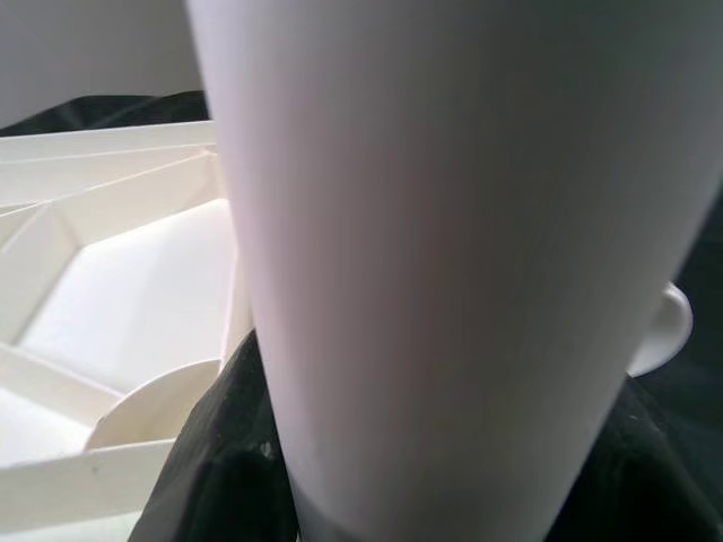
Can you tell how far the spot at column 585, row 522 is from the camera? I'd estimate 6.1 cm.
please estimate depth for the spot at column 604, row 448 The depth is 6.1 cm.
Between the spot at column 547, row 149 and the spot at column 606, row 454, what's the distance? About 4.3 cm apart.
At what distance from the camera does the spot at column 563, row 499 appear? It's roughly 6.3 cm from the lens.
